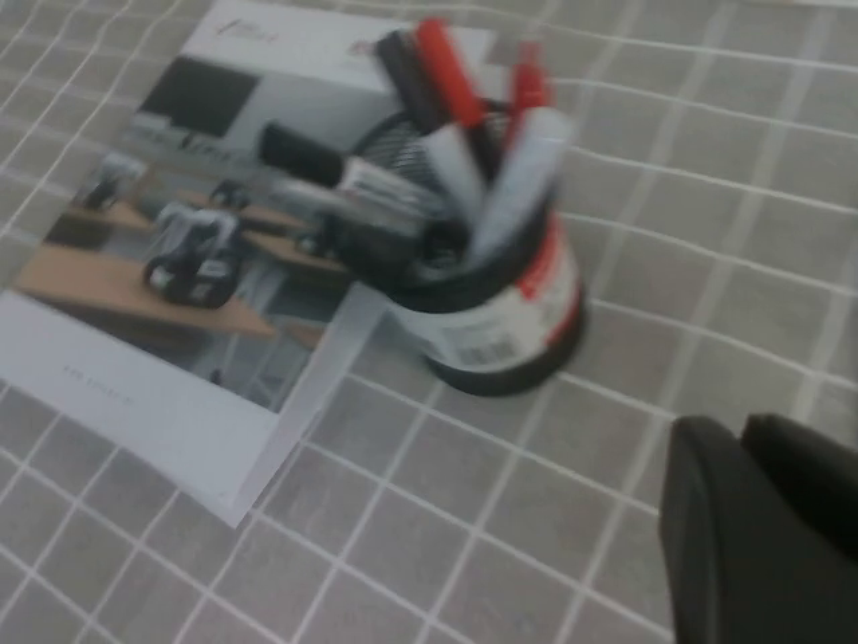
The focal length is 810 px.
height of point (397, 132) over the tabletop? 0.091 meters
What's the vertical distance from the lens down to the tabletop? 0.323 meters
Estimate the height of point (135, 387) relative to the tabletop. 0.017 meters
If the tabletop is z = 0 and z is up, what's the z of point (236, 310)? 0.017 meters
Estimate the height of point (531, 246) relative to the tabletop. 0.085 meters
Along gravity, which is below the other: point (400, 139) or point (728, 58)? point (728, 58)
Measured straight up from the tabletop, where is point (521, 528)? 0.000 meters
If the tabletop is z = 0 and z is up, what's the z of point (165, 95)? 0.020 meters
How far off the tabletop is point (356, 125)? 0.018 meters
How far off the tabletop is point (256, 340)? 0.017 meters
